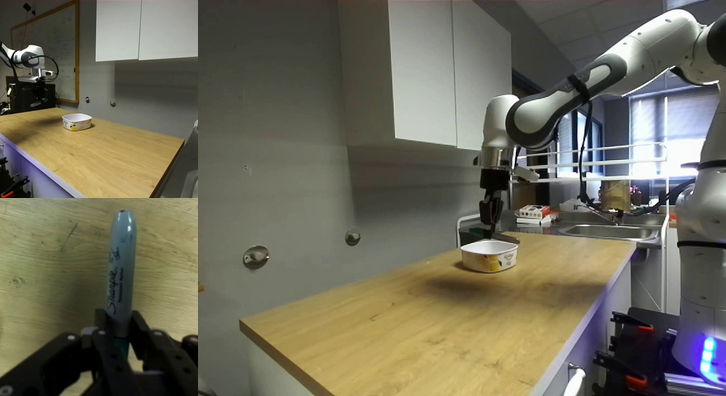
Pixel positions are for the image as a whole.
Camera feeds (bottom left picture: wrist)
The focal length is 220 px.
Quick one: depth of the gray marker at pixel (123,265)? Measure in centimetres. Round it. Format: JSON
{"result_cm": 14}
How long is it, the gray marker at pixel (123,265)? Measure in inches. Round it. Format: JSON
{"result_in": 3}
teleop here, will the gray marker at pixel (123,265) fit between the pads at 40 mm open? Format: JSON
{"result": true}
